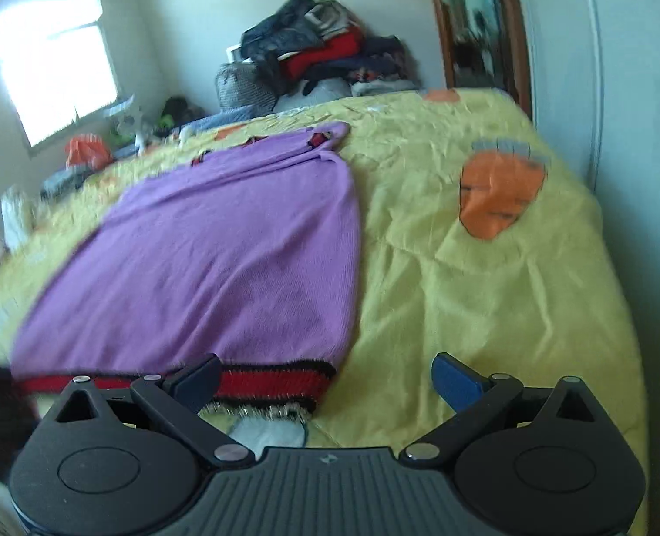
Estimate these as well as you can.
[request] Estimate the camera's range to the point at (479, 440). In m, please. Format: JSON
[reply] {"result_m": 0.055}
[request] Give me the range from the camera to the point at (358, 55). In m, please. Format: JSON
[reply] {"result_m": 1.830}
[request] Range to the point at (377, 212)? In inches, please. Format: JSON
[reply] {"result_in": 10.7}
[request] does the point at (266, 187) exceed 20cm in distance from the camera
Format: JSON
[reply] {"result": true}
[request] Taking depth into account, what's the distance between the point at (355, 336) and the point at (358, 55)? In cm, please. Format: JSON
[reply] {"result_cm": 221.7}
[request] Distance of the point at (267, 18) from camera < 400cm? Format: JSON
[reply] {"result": true}
